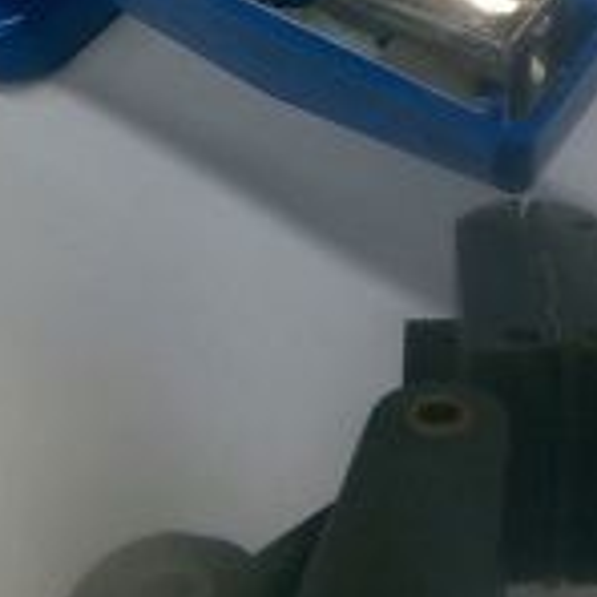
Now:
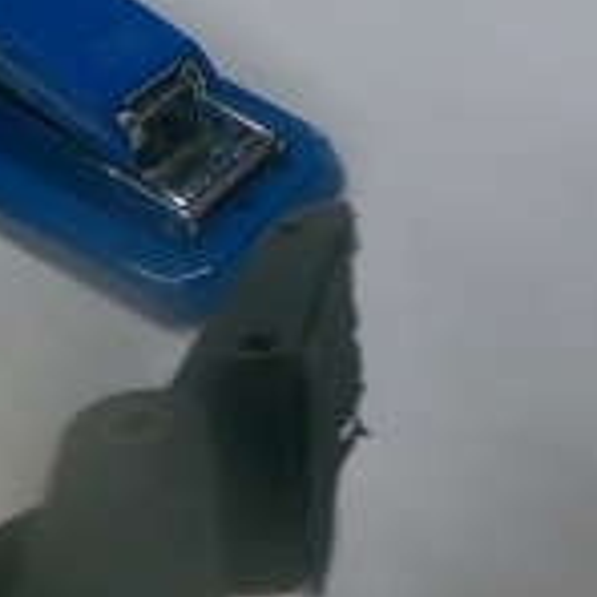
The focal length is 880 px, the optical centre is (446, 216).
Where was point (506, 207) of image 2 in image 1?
out of view
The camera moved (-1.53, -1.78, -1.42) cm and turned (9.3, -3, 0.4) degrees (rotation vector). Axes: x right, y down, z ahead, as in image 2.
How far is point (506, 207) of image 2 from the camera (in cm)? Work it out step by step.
Match in image 1: out of view, so can't triangulate
Estimated depth ≈ 17.7 cm
